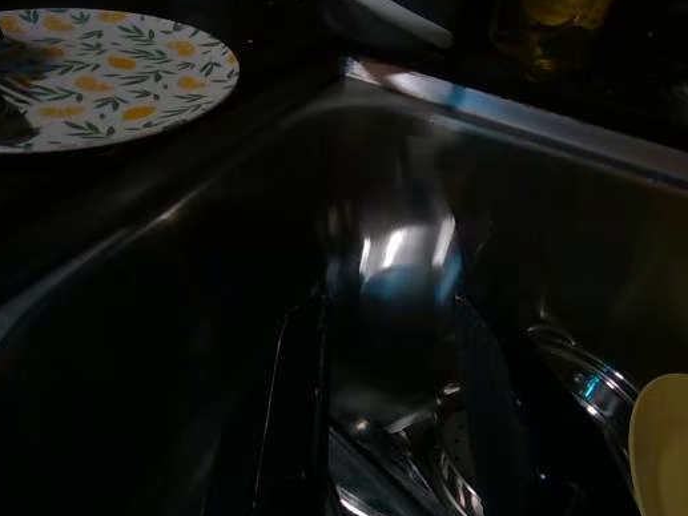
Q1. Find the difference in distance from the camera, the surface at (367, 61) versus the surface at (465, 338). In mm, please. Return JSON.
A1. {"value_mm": 304}

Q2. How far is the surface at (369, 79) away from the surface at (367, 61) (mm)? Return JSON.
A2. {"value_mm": 13}

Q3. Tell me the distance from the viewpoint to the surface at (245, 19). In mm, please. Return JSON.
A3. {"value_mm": 403}

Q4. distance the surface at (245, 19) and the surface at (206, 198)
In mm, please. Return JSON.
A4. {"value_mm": 189}

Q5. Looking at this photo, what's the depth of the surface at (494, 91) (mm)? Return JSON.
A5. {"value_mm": 381}

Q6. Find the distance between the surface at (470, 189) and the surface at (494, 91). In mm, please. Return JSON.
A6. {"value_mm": 74}

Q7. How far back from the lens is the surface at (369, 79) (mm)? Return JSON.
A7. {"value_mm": 406}

